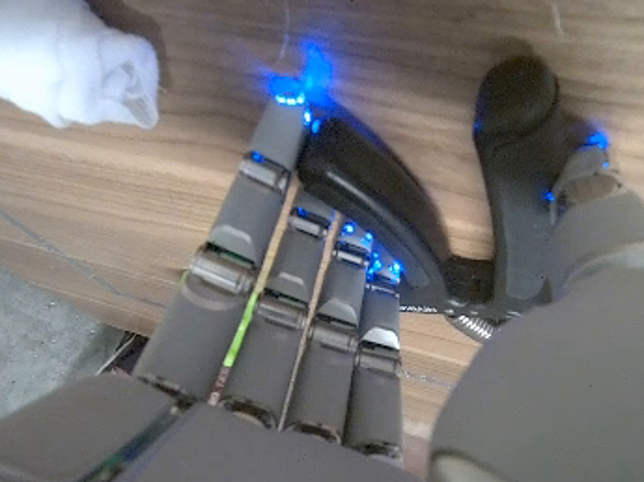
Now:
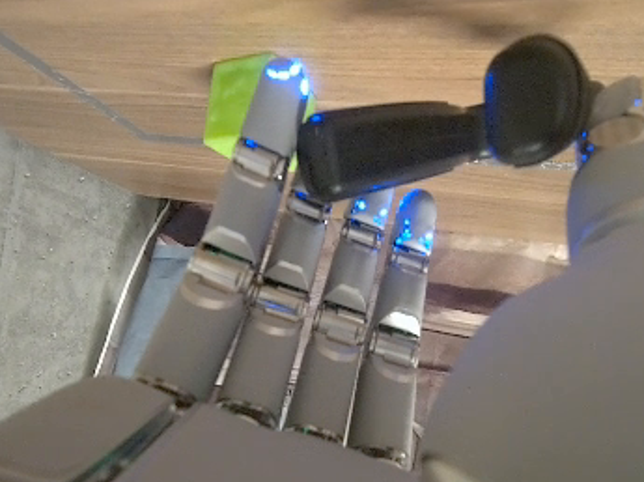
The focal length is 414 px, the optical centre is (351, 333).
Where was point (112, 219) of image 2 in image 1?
[72, 343]
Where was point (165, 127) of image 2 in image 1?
[137, 291]
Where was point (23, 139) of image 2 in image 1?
[2, 266]
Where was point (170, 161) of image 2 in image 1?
[139, 311]
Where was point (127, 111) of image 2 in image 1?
[104, 274]
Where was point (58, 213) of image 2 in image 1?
[16, 334]
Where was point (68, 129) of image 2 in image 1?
[46, 271]
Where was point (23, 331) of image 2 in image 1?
out of view
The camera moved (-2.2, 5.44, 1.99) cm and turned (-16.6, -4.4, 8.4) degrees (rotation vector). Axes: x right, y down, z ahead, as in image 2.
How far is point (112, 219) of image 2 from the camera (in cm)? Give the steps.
Same point in image 1: (72, 343)
Lens distortion: small, but non-square pixels can throw off triangulation
Depth by eye ≈ 72.4 cm
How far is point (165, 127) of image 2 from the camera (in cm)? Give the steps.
Same point in image 1: (137, 291)
Lens distortion: small, but non-square pixels can throw off triangulation
Depth by eye ≈ 42.8 cm
